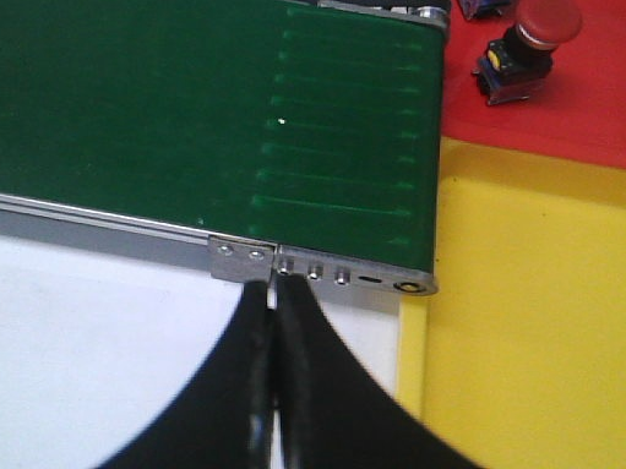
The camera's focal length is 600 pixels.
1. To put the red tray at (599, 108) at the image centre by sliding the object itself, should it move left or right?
left
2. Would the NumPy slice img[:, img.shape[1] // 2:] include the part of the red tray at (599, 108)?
yes
